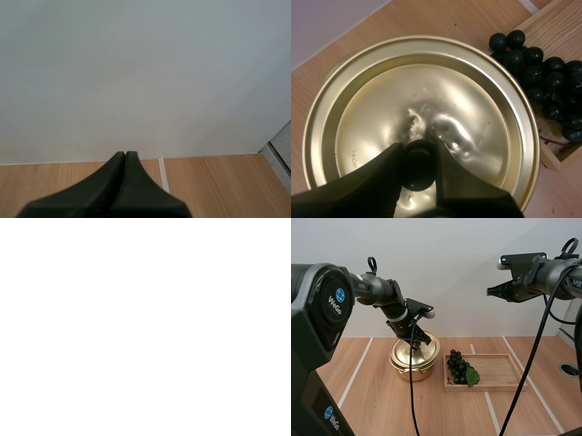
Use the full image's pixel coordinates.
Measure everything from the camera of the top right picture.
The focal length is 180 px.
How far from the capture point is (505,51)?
20.6cm

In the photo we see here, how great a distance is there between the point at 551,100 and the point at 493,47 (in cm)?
8.8

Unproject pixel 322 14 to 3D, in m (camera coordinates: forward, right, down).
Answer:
(0.252, -0.169, -0.136)

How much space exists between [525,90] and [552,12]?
13.1cm

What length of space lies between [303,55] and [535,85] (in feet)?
0.994

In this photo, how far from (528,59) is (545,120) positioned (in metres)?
0.080

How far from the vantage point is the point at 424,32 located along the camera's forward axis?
0.808 feet

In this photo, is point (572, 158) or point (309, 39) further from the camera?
point (309, 39)

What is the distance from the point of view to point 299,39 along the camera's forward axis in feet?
0.813

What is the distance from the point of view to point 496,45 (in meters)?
0.199

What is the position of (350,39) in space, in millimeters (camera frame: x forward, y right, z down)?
(248, -126, -98)

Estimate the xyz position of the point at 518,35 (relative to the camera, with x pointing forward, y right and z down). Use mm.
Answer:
(198, 89, -83)

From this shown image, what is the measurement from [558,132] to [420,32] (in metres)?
0.221

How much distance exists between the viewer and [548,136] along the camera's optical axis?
214 millimetres

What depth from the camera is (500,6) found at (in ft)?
0.817

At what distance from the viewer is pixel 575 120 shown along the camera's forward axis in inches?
7.10

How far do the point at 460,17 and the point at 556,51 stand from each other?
0.136 m

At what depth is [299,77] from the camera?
0.242 metres

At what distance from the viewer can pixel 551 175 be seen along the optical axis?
21.6 cm
